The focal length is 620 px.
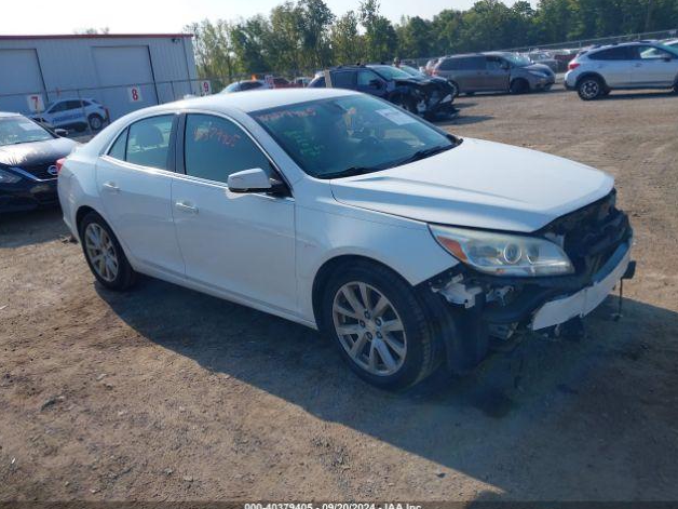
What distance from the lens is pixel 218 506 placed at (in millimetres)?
2998

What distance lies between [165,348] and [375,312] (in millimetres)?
1889

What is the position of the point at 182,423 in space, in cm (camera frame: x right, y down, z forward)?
(-93, 100, 372)

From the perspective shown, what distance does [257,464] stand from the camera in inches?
129

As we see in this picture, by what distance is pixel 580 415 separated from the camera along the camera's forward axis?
3.37 metres

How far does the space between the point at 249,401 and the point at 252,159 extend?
5.19ft

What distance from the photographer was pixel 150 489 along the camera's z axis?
3.17 meters

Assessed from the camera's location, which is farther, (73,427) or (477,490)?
(73,427)

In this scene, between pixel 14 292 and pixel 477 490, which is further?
pixel 14 292

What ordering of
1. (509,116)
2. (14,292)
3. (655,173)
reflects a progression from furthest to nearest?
1. (509,116)
2. (655,173)
3. (14,292)

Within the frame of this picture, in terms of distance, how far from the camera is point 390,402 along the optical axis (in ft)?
12.1

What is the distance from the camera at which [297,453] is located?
3.34 m

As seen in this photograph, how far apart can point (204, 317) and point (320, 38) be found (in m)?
56.1

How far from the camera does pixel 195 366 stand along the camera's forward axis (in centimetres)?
436

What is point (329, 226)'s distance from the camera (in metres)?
3.68

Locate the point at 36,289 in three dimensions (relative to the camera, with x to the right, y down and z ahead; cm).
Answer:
(-302, 34, 621)

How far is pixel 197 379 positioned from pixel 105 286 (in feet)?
7.15

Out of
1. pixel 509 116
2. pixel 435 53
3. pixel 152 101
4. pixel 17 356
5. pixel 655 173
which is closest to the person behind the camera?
pixel 17 356

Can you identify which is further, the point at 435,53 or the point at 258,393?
the point at 435,53

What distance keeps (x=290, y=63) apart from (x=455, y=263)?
58523mm

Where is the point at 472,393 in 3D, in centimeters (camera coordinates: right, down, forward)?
(79, 82, 369)

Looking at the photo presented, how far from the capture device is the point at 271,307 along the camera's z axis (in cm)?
424

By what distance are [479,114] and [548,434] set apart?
55.2ft
